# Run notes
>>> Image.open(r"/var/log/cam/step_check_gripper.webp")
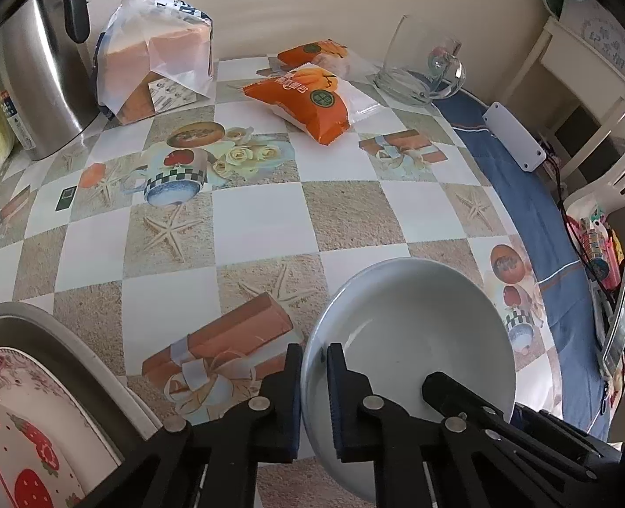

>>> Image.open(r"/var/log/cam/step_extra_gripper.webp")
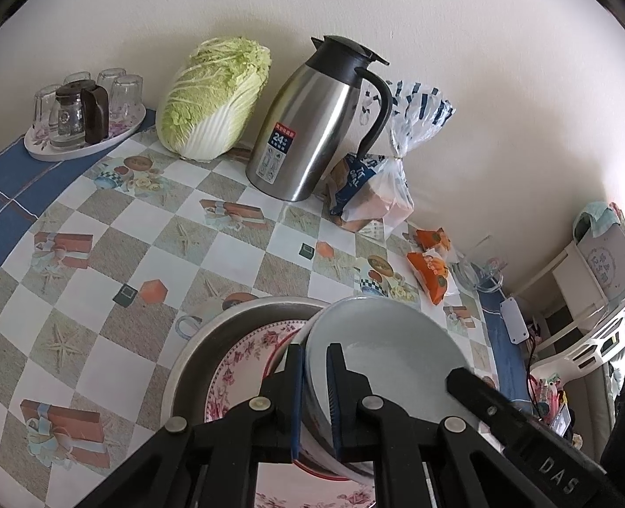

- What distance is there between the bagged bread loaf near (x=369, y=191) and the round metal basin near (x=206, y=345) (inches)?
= 12.2
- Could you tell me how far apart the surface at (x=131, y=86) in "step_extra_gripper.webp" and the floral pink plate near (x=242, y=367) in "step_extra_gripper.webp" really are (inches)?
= 20.8
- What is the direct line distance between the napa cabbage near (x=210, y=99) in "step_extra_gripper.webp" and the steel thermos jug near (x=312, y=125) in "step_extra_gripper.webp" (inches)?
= 5.9
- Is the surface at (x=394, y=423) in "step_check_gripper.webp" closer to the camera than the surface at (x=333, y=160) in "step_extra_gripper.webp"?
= yes
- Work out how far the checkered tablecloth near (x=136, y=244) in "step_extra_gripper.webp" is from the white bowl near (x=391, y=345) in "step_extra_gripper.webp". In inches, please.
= 11.3
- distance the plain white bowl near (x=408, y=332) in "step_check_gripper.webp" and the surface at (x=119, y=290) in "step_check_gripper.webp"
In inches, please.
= 7.2
